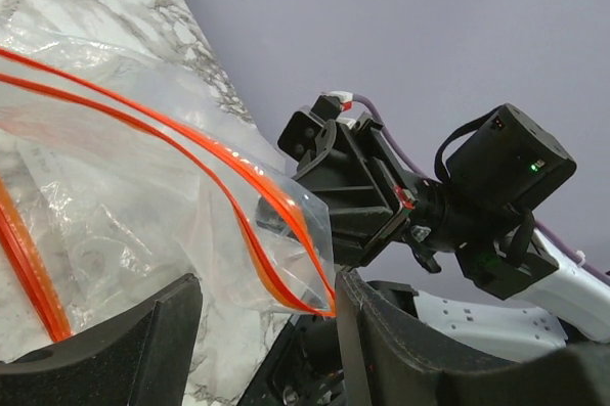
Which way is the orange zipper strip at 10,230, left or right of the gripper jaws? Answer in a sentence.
To line up with the orange zipper strip at 10,230, the gripper must shift left.
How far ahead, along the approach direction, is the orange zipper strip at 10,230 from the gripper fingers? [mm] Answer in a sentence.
Looking down the gripper's axis, the fingertips are behind the orange zipper strip at 10,230 by 86 millimeters.
